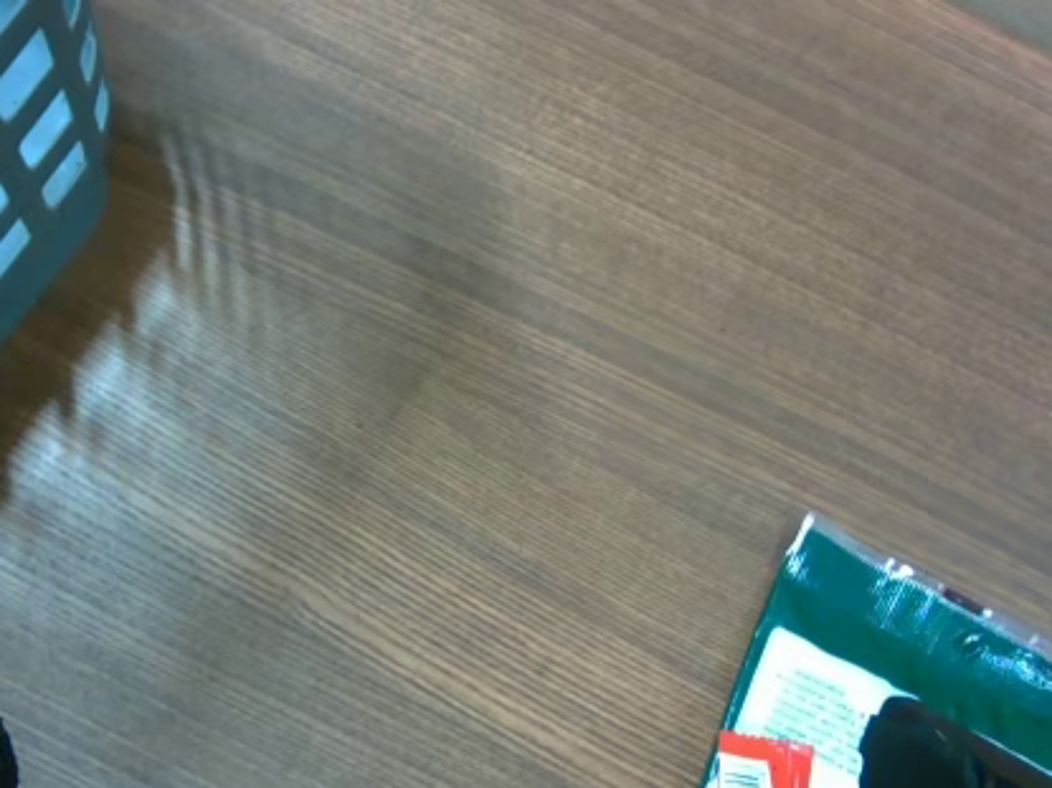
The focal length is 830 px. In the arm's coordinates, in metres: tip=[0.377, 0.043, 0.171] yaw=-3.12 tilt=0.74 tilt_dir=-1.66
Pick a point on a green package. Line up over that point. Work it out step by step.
Green package: at (873, 634)
Where the gripper would land: (378, 714)
Error right in the picture ~ 0.175 m
Error up in the picture ~ 0.028 m
Picture right, in the arm's axes = (cos(yaw), sin(yaw)) = (cos(-3.12), sin(-3.12)) = (-1.000, -0.022)
Picture up, in the arm's axes = (-sin(yaw), cos(yaw)) = (0.022, -1.000)
Move = error right * picture right + error up * picture up = 0.175 * (-1.000, -0.022) + 0.028 * (0.022, -1.000) = (-0.174, -0.032) m
Target = tip + move = (0.377, 0.043) + (-0.174, -0.032) = (0.203, 0.011) m
Length of the move = sqrt((-0.174)**2 + (-0.032)**2) = 0.177 m
Lined up to begin with (within 0.02 m)? 0.177 >= 0.02, so no
